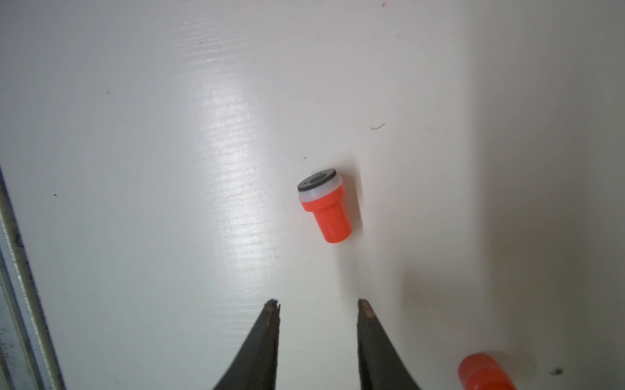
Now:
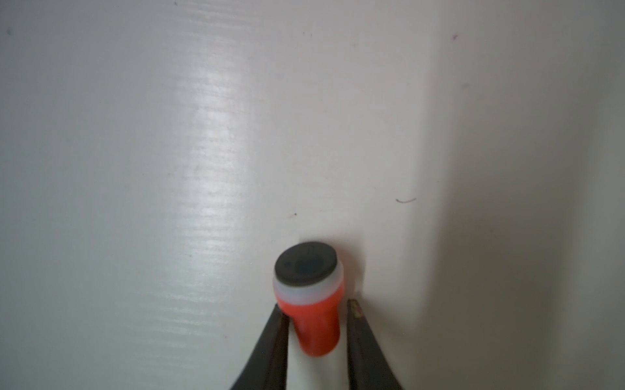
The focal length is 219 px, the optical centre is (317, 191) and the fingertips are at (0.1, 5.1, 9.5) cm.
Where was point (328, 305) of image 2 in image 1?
[334, 199]
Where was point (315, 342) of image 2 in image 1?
[334, 231]
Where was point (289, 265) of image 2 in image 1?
[306, 183]
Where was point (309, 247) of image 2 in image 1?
[318, 173]
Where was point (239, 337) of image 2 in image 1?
[287, 255]
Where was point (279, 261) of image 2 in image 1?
[300, 184]
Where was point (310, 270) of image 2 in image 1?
[318, 179]
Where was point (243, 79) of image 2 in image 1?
[250, 77]
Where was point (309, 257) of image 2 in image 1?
[318, 176]
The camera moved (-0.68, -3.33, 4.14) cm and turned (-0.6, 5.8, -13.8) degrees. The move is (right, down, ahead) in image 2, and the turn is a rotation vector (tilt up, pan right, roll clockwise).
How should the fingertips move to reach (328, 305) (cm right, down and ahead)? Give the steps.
Same point in image 1: (334, 199)
Lens distortion: small
Corrected for the turn = (334, 199) rotated by (0.6, -5.8, 13.8) degrees = (310, 198)
Shift in y = 198 - 305 = -107 px
Pixels from centre = 198 - 191 = 7 px
Depth = (focal length * move down - pixels from centre * move ahead) / shift = (219 * (-3.33) - 7 * 4.14) / (-107) = (-729.27 - 28.98) / (-107) = -758.25 / (-107) = 7.1 cm
Right of the camera ~ 0.3 cm
Down from the camera ~ 3.5 cm
From the fingertips = (right, down, depth) - fingertips = (0.3, 3.5, 7.1) - (0.1, 5.1, 9.5) = (0.2, -1.6, -2.4) cm
Between the fingers? no
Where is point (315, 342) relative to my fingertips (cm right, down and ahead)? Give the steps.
Same point in image 1: (334, 231)
Lens distortion: small
Corrected for the turn = (334, 231) rotated by (0.6, -5.8, 13.8) degrees = (302, 229)
Shift in y = 229 - 342 = -113 px
Pixels from centre = 229 - 191 = 38 px
Depth = (focal length * move down - pixels from centre * move ahead) / shift = (219 * (-3.33) - 38 * 4.14) / (-113) = (-729.27 - 157.32) / (-113) = -886.59 / (-113) = 7.8 cm
Right of the camera ~ -0.1 cm
Down from the camera ~ 5.1 cm
From the fingertips = (right, down, depth) - fingertips = (-0.1, 5.1, 7.8) - (0.1, 5.1, 9.5) = (-0.2, 0.0, -1.7) cm
Between the fingers? yes
